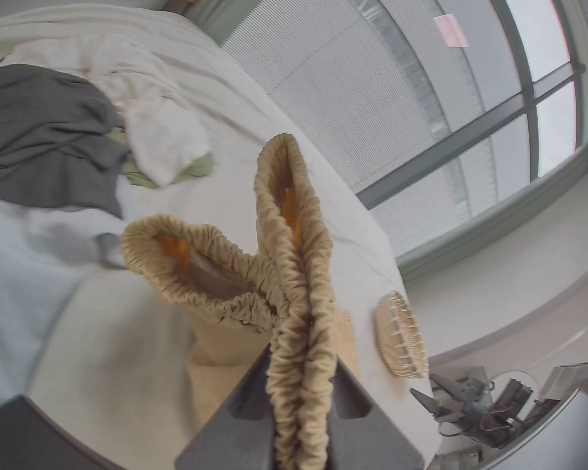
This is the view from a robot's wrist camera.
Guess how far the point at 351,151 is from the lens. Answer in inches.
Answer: 48.7
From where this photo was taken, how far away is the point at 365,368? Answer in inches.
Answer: 14.4
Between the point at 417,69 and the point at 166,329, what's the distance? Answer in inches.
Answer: 59.1
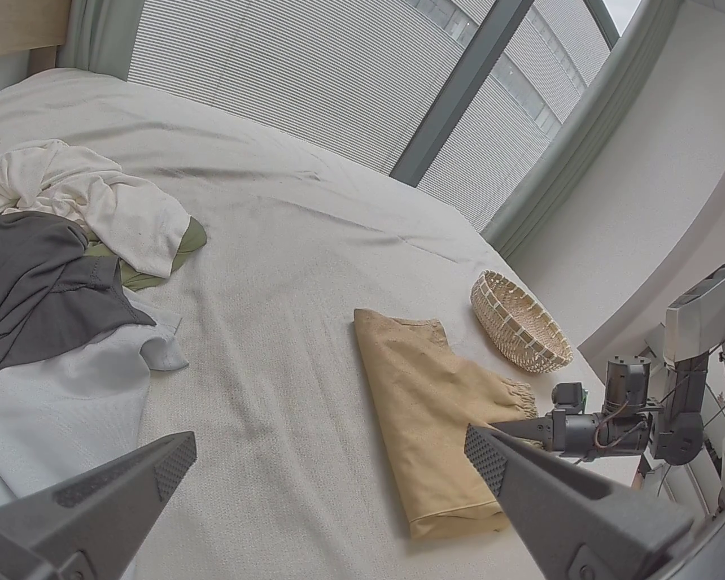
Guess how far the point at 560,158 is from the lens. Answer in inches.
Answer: 60.3
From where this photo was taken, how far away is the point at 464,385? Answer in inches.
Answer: 14.1
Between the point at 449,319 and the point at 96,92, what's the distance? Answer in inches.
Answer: 41.5
